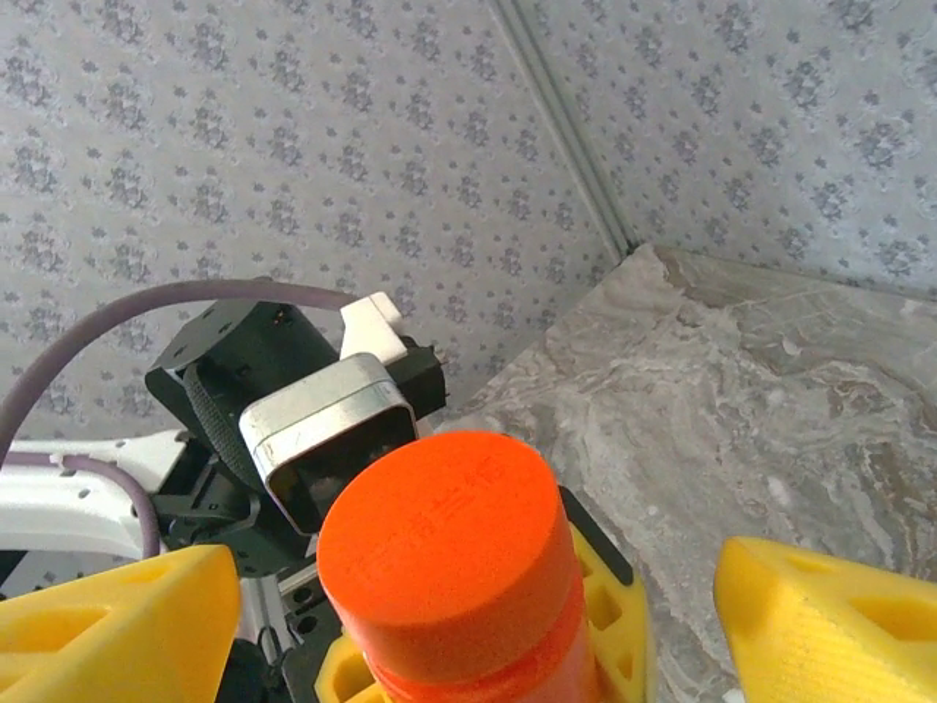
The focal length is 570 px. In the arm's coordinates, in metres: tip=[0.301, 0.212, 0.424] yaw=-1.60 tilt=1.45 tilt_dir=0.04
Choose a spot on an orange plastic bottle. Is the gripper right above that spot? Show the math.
Orange plastic bottle: pixel (450, 574)
Where the gripper would land: (492, 585)
Offset right in the picture ≈ -0.006 m
Offset up in the picture ≈ 0.003 m
Picture right, in the arm's axes = (cos(yaw), sin(yaw)) = (cos(-1.60), sin(-1.60)) = (-0.029, -1.000)
Picture up, in the arm's axes = (-sin(yaw), cos(yaw)) = (1.000, -0.029)
Move = offset right · picture right + offset up · picture up = -0.006 · (-0.029, -1.000) + 0.003 · (1.000, -0.029) = (0.003, 0.006) m
Goal = tip + move = (0.301, 0.212) + (0.003, 0.006) = (0.304, 0.218) m
Length of the move = √(0.003² + 0.006²) = 0.007 m
Lined up (within 0.02 m)? 0.007 < 0.02, so yes
